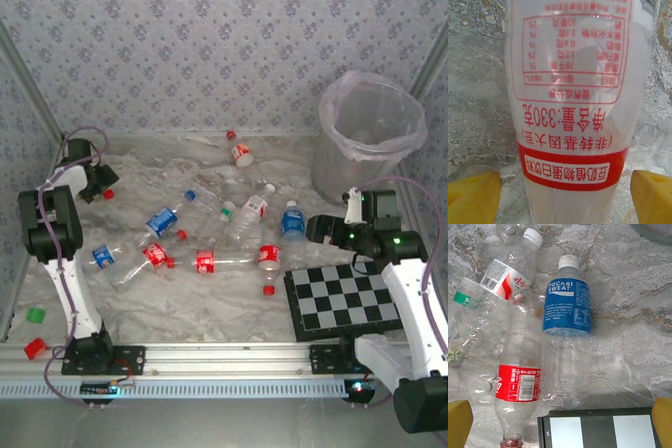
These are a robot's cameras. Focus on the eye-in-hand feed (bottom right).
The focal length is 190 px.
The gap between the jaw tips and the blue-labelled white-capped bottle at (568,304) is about 162 millimeters.
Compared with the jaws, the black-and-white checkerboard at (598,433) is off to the right.
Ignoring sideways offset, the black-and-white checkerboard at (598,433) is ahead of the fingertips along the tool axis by 79 millimeters.
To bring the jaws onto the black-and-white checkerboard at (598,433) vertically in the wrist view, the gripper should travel 121 millimeters down.
